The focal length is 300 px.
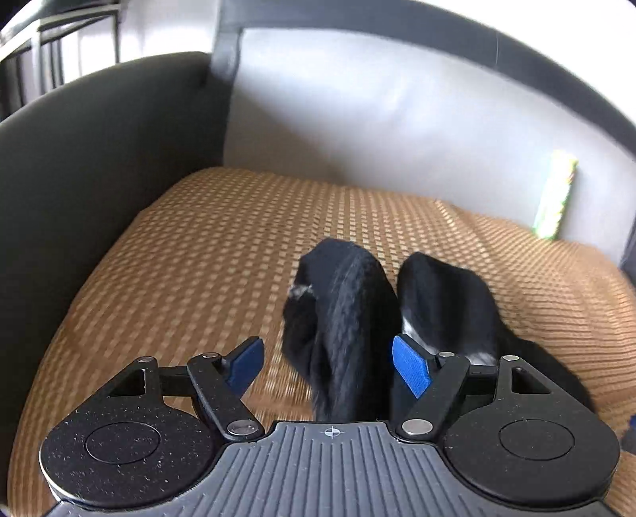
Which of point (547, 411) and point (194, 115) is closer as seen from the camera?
point (547, 411)

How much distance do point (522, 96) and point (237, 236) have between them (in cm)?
63.8

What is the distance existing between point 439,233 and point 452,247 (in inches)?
1.44

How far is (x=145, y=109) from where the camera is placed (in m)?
0.370

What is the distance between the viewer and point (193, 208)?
414mm

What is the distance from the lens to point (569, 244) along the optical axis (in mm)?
535

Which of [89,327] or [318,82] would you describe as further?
[318,82]

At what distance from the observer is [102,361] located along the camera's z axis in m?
0.218

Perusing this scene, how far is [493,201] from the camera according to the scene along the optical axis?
1.918 ft

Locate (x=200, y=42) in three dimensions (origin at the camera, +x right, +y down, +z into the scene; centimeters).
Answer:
(-29.7, -53.8, 50.4)

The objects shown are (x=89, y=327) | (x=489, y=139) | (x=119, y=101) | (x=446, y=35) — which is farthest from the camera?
(x=489, y=139)

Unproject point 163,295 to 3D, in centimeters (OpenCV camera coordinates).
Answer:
(-17.4, 3.0, 28.6)

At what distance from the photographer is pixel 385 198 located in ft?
1.773

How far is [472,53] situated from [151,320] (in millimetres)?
702

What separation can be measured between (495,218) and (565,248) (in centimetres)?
20.4

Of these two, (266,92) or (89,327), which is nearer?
(89,327)

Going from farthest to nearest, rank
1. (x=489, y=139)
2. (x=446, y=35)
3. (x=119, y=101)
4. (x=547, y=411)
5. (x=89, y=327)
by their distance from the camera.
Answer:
(x=489, y=139) → (x=446, y=35) → (x=119, y=101) → (x=89, y=327) → (x=547, y=411)

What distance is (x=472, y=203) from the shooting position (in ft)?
1.948

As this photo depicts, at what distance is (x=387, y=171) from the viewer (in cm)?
57.8

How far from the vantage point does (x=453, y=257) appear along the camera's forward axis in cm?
39.7

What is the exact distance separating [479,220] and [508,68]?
13.86 inches

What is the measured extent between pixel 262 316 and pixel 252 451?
0.773ft

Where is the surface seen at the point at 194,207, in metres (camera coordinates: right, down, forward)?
(-0.199, -0.092, 0.417)
